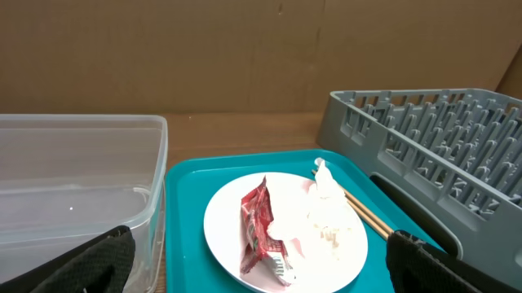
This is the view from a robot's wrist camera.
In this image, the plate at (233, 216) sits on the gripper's left.
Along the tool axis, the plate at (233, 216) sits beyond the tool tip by 18.5 cm.
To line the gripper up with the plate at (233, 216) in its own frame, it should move 3.4 cm to the left and 14.7 cm down.
